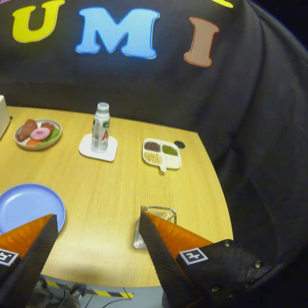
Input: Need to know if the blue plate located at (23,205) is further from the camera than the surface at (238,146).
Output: no
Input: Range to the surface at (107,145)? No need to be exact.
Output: The camera is separated from the surface at (107,145) by 59 cm.
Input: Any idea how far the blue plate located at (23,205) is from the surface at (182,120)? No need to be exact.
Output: The distance from the blue plate located at (23,205) to the surface at (182,120) is 79 cm.
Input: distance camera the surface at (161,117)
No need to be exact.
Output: The z-distance from the camera to the surface at (161,117) is 82 cm.
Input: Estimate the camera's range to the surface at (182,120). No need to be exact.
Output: Along the camera's viewing axis, the surface at (182,120) is 84 cm out.
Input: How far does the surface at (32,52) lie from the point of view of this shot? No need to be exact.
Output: The surface at (32,52) has a depth from the camera of 49 cm.
